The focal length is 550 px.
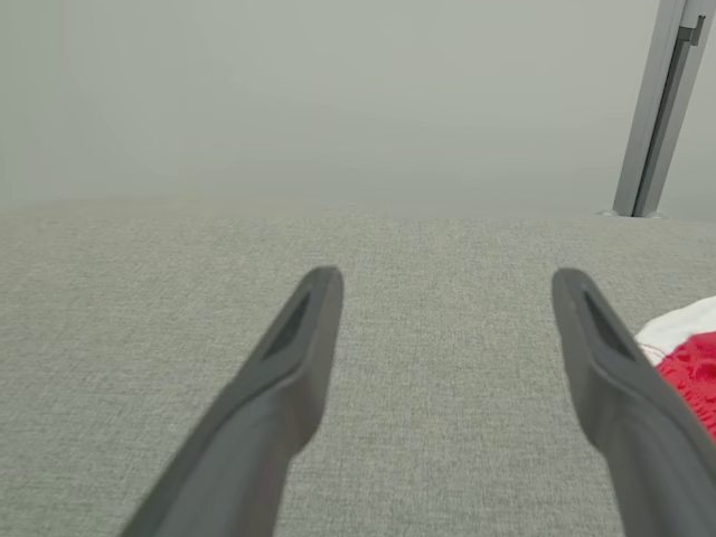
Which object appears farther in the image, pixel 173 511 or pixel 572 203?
pixel 572 203

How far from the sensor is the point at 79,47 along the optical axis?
0.742 meters

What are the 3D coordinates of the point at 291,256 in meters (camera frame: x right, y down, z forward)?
(-0.042, -0.008, 0.379)

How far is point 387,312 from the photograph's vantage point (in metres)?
0.316

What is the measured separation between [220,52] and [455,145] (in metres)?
0.314

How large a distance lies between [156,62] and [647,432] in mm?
778

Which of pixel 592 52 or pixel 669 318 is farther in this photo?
pixel 592 52

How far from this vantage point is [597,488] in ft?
0.684

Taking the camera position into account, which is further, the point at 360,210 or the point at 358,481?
the point at 360,210

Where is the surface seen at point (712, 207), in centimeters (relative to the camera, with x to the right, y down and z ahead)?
(49.3, -8.4, 68.7)

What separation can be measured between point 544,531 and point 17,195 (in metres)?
0.901

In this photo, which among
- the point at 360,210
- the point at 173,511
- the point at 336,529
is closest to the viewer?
the point at 173,511

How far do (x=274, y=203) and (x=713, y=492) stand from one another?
1.434 feet

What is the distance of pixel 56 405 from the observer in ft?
0.900

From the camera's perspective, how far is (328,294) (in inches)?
3.92

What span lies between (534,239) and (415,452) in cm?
21.2

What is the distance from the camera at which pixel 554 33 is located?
613mm

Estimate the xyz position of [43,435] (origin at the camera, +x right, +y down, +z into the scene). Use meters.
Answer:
(-0.131, 0.071, 0.259)

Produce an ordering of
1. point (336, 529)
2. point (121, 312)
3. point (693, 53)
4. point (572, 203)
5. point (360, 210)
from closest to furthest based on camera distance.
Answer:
1. point (336, 529)
2. point (121, 312)
3. point (360, 210)
4. point (693, 53)
5. point (572, 203)

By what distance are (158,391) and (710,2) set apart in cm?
68.4

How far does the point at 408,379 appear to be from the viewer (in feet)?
0.879

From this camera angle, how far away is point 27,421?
0.267m

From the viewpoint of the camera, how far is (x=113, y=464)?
0.799ft
